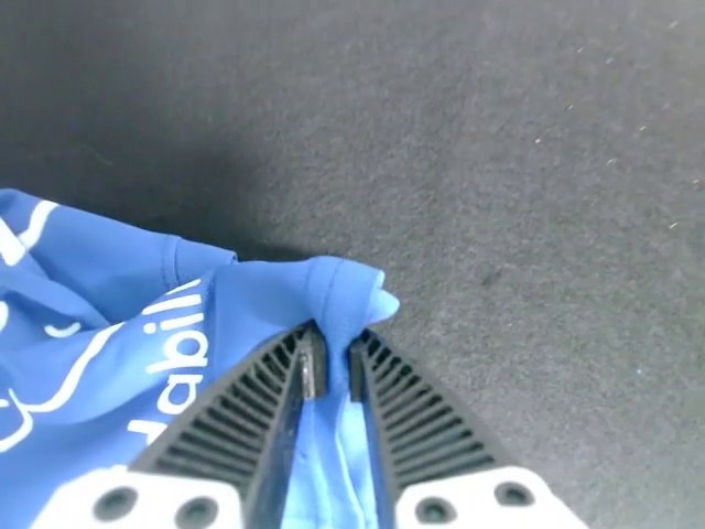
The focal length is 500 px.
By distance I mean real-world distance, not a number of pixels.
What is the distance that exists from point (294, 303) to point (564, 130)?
145mm

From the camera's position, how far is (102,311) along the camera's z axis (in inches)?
6.60

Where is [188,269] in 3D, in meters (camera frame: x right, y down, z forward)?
(-0.052, 0.004, 0.164)

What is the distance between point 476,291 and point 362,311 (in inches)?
3.55

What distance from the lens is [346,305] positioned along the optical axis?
0.429ft

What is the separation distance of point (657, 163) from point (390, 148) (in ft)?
0.383

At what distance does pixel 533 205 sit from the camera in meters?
0.210

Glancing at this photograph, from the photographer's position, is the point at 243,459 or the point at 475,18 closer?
the point at 243,459

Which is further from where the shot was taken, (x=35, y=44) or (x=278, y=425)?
(x=35, y=44)

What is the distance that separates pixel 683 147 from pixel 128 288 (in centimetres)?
23.2

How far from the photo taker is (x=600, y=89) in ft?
0.707

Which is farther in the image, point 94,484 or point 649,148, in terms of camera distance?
point 649,148

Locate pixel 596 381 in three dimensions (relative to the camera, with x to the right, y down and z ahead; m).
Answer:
(0.104, 0.052, 0.209)

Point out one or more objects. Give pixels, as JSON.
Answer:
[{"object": "blue shirt", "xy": [165, 364]}]

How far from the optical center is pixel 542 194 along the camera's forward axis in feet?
0.690

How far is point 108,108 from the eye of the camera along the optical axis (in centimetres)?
19.1

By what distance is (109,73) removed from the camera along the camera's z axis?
19.2 cm

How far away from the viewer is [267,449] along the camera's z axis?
8.9 centimetres
